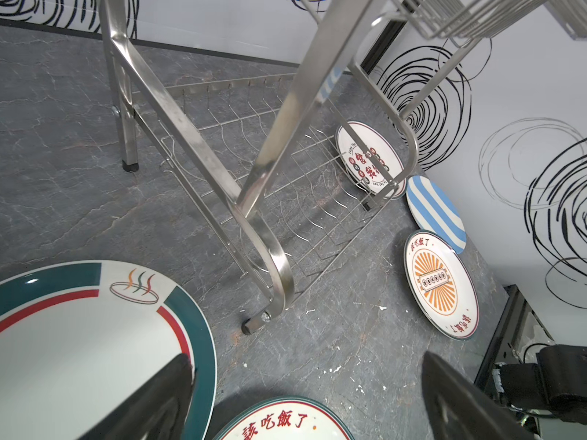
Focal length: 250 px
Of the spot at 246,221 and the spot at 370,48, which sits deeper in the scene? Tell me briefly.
The spot at 370,48 is further.
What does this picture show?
It shows a metal wire rack standing on a grey surface with decorated plates around it, and white walls marked with black swirls behind.
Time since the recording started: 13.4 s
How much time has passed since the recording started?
13.4 seconds
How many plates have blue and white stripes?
One plate has blue and white stripes.
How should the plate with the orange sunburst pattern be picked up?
Grip it gently by the rim and keep it steady so it doesn't slip or knock against anything.
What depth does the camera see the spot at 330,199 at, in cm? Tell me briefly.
The spot at 330,199 sits about 44.4 cm away.
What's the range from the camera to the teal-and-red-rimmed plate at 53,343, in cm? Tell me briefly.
It's 21.1 cm away.
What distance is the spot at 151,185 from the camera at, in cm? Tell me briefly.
Around 31.1 cm.
